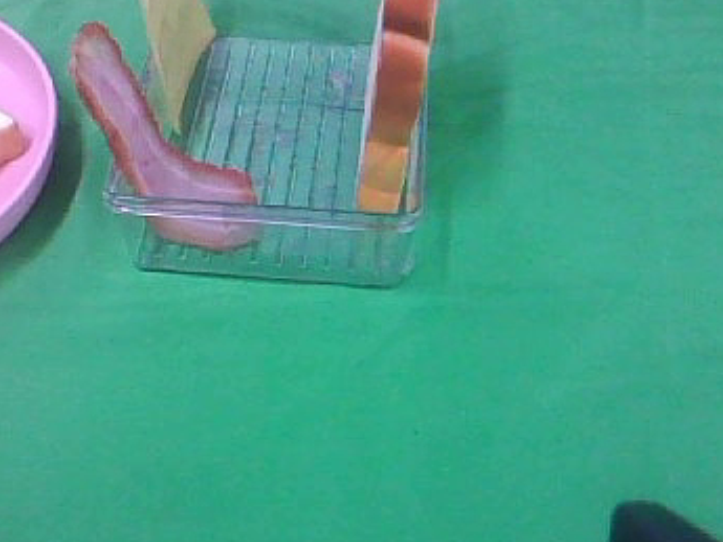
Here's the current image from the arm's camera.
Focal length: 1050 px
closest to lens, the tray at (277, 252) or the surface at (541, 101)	tray at (277, 252)
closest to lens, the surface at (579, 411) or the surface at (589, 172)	surface at (579, 411)
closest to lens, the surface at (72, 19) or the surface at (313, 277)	surface at (313, 277)
